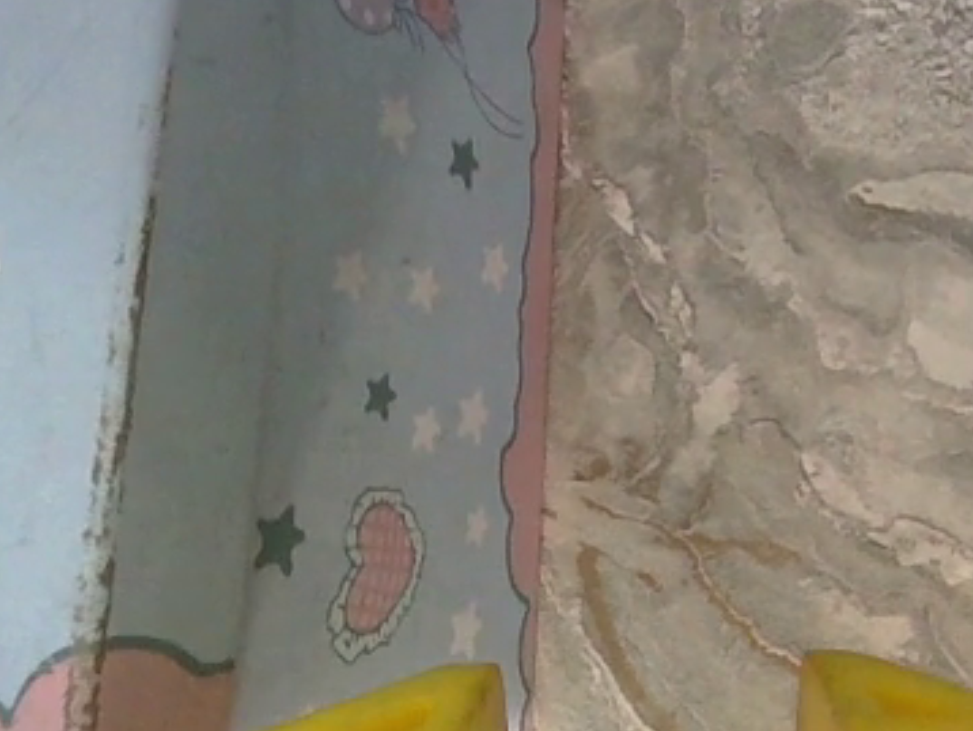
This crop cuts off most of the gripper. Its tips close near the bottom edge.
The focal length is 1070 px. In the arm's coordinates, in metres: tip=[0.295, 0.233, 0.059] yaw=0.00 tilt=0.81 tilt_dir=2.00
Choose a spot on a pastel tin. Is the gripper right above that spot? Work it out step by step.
Pastel tin: pixel (69, 226)
Going straight down, the gripper lands at: (790, 680)
Gap right in the image ≈ -0.034 m
Gap up in the image ≈ 0.039 m
Image right, in the arm's axes = (cos(yaw), sin(yaw)) = (cos(0.00), sin(0.00)) = (1.000, 0.000)
Image up, in the arm's axes = (-sin(yaw), cos(yaw)) = (0.000, 1.000)
Move = gap right × image right + gap up × image up = -0.034 × (1.000, 0.000) + 0.039 × (0.000, 1.000) = (-0.034, 0.039) m
New position = tip + move = (0.295, 0.233) + (-0.034, 0.039) = (0.261, 0.272) m
Length of the move = √((-0.034)² + 0.039²) = 0.052 m
Lined up (within 0.02 m)? 0.052 ≥ 0.02, so no
